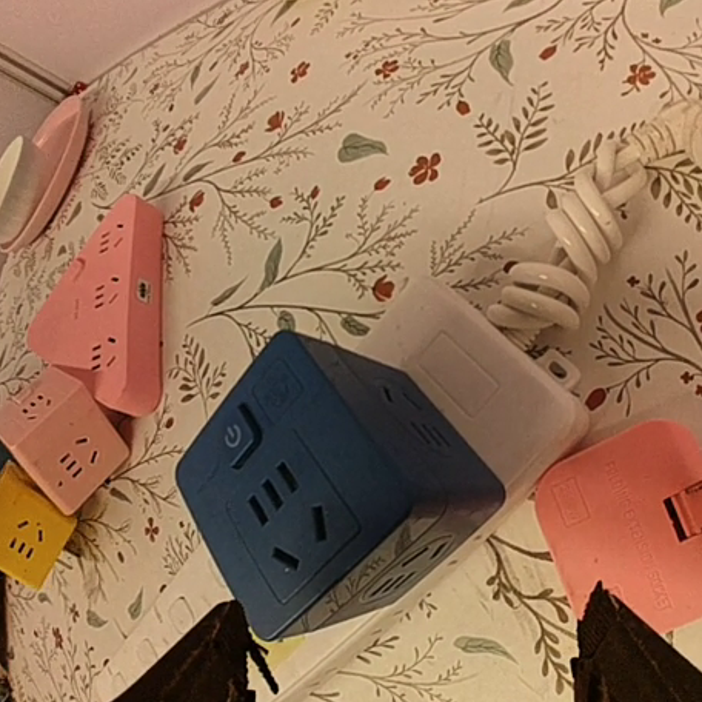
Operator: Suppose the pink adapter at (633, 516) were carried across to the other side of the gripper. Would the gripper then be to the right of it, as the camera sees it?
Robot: Yes
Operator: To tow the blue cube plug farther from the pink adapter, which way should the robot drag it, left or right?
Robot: Left
